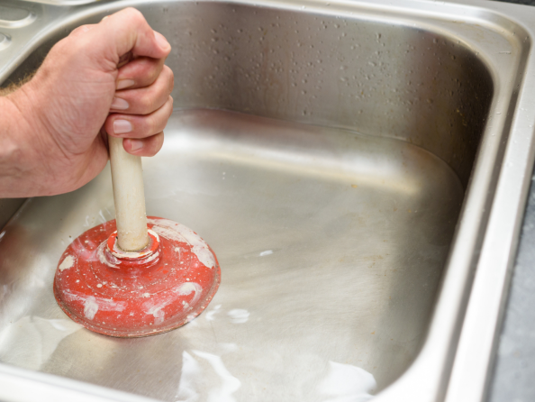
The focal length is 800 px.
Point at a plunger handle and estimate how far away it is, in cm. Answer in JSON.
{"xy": [128, 196], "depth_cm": 61.4}
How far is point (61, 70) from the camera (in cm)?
54.5
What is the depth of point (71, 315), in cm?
64.2
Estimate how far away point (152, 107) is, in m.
0.584
